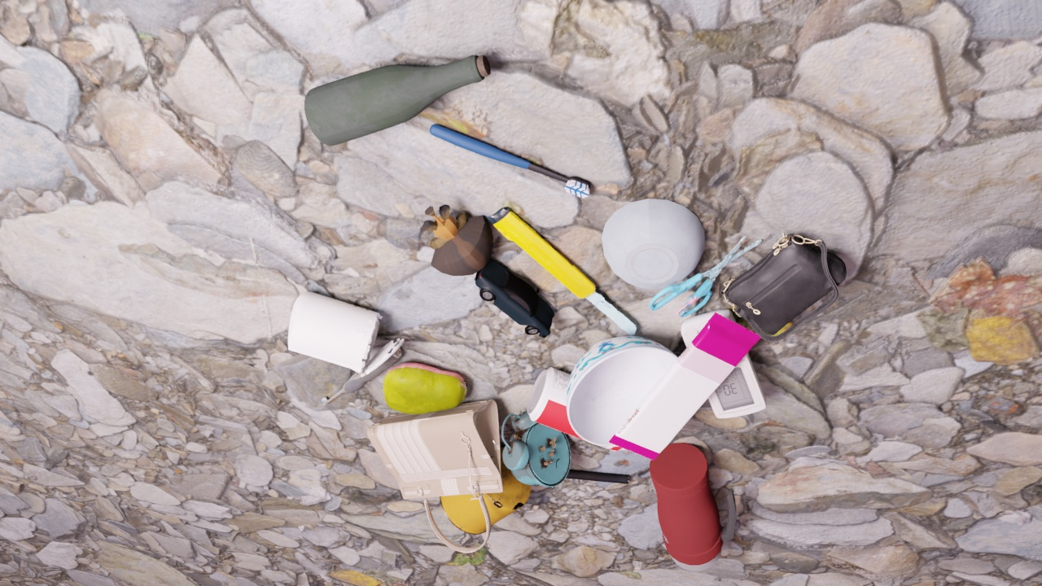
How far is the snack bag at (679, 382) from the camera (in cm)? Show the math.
Edges: (737, 323), (632, 452)
Actual span across the line of sight: about 18.5 cm
Span in pixels = sqrt((737 - 632)^2 + (452 - 323)^2) = 166 px
Focal length: about 750 px
Depth = focal length * actual span / span in pixels = 750 * 18.5 / 166 = 83.6 cm
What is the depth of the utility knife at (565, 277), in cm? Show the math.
Edges: (496, 212), (635, 334)
Actual span across the line of sight: about 20.3 cm
Span in pixels = sqrt((635 - 496)^2 + (334 - 212)^2) = 185 px
Depth = focal length * actual span / span in pixels = 750 * 20.3 / 185 = 82.3 cm
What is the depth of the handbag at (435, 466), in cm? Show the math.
Edges: (465, 403), (465, 553)
Actual span across the line of sight: about 20.2 cm
Span in pixels = 553 - 403 = 150 px
Depth = focal length * actual span / span in pixels = 750 * 20.2 / 150 = 101.0 cm
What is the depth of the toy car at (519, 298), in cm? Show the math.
Edges: (475, 274), (550, 331)
Actual span across the line of sight: about 10.5 cm
Span in pixels = sqrt((550 - 475)^2 + (331 - 274)^2) = 94 px
Depth = focal length * actual span / span in pixels = 750 * 10.5 / 94 = 83.8 cm
